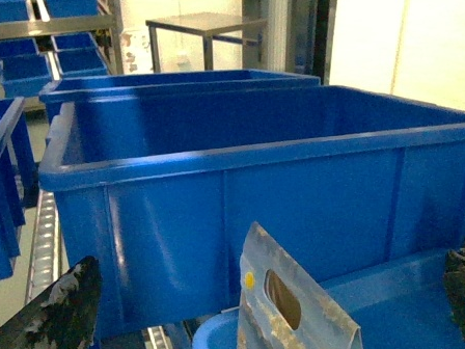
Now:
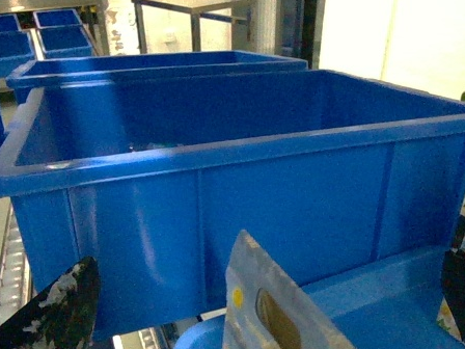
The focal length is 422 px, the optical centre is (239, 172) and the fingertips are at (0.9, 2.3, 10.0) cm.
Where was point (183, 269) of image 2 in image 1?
[207, 265]
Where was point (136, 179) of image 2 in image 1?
[168, 178]
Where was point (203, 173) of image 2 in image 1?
[228, 175]
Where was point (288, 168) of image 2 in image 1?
[304, 171]
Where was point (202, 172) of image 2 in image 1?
[227, 173]
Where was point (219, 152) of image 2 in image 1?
[242, 154]
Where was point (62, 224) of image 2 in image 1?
[102, 219]
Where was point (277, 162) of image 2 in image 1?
[295, 164]
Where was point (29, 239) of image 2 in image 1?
[70, 233]
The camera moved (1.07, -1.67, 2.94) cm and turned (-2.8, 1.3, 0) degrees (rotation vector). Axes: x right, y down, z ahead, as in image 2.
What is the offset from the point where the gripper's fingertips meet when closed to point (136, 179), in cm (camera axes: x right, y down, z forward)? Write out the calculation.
Same point in image 1: (168, 178)
Lens distortion: small
Corrected for the turn = (168, 178) rotated by (2.8, -1.3, 0) degrees = (158, 157)
Shift in x = 158 - 136 = 22 px
Pixels from centre = 158 - 239 = -81 px
Depth = (focal length * move right - pixels from centre * move ahead) / shift = (422 * 1.07 - (-81) * 2.94) / 22 = (451.54 - (-238.14)) / 22 = 689.68 / 22 = 31.3 cm
Right of the camera = (x - centre x) * depth / focal length = (136 - 239) * 31.3 / 422 = -7.6 cm
Down from the camera = (y - centre y) * depth / focal length = (179 - 172) * 31.3 / 422 = 0.5 cm
Offset = (right, down, depth) - fingertips = (-7.6, 0.5, 31.3) - (0.9, 2.3, 10.0) = (-8.5, -1.8, 21.3) cm
Would the fingertips close on that exact spot? no
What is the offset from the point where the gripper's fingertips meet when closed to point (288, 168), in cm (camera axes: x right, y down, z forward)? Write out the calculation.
Same point in image 1: (304, 171)
Lens distortion: small
Corrected for the turn = (304, 171) rotated by (2.8, -1.3, 0) degrees = (294, 150)
Shift in y = 150 - 168 = -18 px
Pixels from centre = 150 - 172 = -22 px
Depth = (focal length * move down - pixels from centre * move ahead) / shift = (422 * (-1.67) - (-22) * 2.94) / (-18) = (-704.74 - (-64.68)) / (-18) = -640.06 / (-18) = 35.6 cm
Right of the camera = (x - centre x) * depth / focal length = (288 - 239) * 35.6 / 422 = 4.1 cm
Down from the camera = (y - centre y) * depth / focal length = (168 - 172) * 35.6 / 422 = -0.3 cm
Offset = (right, down, depth) - fingertips = (4.1, -0.3, 35.6) - (0.9, 2.3, 10.0) = (3.2, -2.6, 25.6) cm
Would the fingertips close on that exact spot? no
